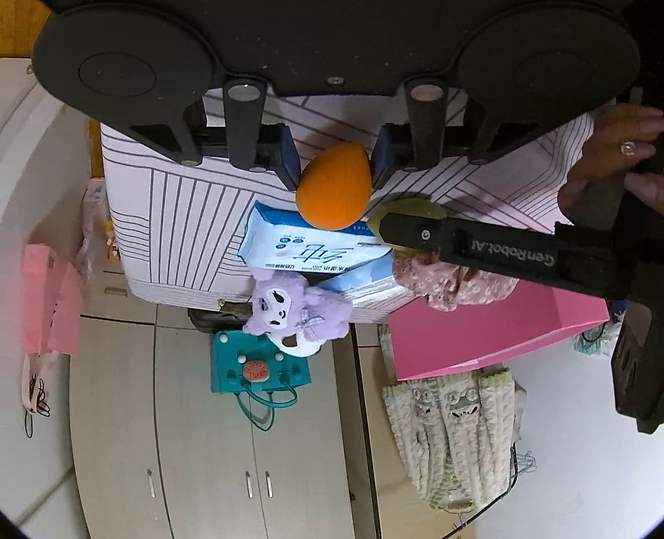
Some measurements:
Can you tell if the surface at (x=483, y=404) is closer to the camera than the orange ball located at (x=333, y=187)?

no

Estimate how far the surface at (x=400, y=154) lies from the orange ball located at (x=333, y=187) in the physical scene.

Approximately 3.9 centimeters.

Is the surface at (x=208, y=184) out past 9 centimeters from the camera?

yes

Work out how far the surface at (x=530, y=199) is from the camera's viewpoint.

It's about 23.3 centimeters away.

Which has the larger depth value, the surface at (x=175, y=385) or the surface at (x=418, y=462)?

It would be the surface at (x=418, y=462).

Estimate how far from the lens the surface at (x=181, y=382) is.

Its depth is about 92.2 centimeters.

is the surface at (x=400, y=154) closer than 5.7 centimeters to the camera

no

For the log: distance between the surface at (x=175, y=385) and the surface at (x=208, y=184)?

That's roughly 100.9 centimeters.

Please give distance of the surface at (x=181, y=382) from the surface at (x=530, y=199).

That's roughly 112.0 centimeters.

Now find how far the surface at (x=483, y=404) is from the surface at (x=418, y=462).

The distance is about 41.4 centimeters.

